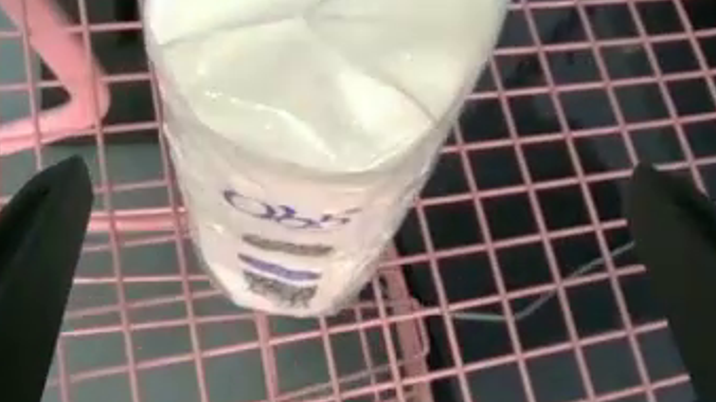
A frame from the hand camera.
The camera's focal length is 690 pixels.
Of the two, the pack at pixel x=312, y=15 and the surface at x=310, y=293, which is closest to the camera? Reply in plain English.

When the pack at pixel x=312, y=15 and the surface at x=310, y=293 are compared by distance to the camera, the closer is the pack at pixel x=312, y=15.

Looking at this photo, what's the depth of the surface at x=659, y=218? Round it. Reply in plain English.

The surface at x=659, y=218 sits 12 cm from the camera.

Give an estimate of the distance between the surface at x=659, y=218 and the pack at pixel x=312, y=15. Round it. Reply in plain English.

The Euclidean distance from the surface at x=659, y=218 to the pack at pixel x=312, y=15 measures 7 cm.

